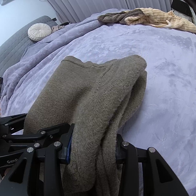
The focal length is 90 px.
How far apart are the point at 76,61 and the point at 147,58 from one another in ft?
0.676

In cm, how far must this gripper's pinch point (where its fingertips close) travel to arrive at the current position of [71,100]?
6.0

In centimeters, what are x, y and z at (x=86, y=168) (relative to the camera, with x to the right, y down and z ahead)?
(-1.0, 6.6, 6.8)

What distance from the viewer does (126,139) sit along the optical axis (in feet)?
0.452

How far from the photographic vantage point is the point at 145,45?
0.876ft

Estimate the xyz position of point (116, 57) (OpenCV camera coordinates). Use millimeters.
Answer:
(62, -135, 282)

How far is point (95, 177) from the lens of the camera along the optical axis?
7.0 cm

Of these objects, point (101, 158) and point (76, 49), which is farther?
point (76, 49)

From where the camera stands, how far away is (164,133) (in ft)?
0.400

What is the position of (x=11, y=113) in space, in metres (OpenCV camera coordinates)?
(-0.470, 0.079, 0.339)

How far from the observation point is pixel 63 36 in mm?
507

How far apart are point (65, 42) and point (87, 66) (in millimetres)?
465

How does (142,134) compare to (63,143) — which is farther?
(142,134)

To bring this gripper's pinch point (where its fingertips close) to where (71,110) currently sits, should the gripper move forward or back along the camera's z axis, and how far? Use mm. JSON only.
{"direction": "forward", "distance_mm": 22}

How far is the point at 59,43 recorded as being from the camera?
19.79 inches

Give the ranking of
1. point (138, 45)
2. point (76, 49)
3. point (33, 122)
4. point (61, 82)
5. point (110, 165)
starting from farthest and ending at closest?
point (76, 49)
point (138, 45)
point (61, 82)
point (33, 122)
point (110, 165)

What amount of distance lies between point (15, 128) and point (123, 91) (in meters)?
0.180

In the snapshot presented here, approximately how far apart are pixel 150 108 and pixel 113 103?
106mm

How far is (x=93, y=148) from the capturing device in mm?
78

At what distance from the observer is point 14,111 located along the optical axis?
1.118 feet

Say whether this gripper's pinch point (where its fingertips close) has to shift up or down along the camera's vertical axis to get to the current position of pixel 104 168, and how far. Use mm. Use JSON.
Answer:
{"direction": "down", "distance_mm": 25}

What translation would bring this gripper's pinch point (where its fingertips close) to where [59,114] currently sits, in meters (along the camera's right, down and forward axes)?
(-0.052, -0.017, 0.011)

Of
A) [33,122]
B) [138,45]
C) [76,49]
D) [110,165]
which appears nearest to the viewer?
[110,165]

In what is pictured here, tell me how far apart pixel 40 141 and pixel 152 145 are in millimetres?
166

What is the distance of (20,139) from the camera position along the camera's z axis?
0.077 metres

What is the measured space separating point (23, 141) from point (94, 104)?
4.06 inches

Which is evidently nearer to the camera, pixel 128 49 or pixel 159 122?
pixel 159 122
